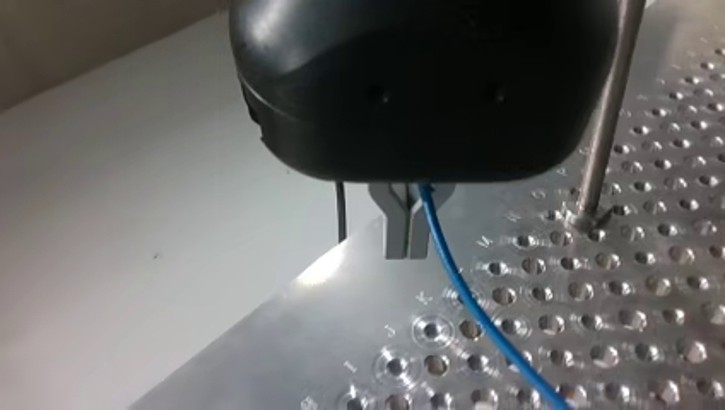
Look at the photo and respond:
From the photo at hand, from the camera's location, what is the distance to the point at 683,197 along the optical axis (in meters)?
0.23

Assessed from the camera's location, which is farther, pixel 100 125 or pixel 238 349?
pixel 100 125

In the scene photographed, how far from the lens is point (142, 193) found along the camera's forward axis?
4.722ft

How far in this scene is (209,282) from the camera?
1171mm

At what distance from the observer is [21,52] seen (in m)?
1.93

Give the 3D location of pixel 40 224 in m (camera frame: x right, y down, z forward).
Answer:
(-0.884, 0.009, 1.405)

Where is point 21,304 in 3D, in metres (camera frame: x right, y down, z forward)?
(-0.799, 0.193, 1.200)

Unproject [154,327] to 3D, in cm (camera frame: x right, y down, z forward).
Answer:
(-45.1, 22.4, 110.2)

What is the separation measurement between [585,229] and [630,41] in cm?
8.0

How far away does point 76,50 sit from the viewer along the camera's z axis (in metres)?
2.06

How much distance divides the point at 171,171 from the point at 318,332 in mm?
1420

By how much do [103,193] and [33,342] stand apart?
488mm

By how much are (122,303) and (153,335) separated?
136 mm

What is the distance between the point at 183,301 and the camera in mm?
1140

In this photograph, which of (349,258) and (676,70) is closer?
(349,258)

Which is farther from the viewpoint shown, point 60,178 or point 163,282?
point 60,178

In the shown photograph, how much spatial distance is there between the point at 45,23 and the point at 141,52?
0.35 meters

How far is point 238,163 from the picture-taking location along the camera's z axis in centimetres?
148.8

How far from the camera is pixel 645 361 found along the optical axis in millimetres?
175

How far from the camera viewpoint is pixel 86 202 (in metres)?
1.45

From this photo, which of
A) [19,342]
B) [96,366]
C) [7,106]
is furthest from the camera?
[7,106]

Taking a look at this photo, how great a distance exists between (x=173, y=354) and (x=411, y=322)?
969mm

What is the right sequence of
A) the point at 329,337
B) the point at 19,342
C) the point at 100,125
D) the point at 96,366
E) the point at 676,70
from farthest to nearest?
the point at 100,125, the point at 19,342, the point at 96,366, the point at 676,70, the point at 329,337
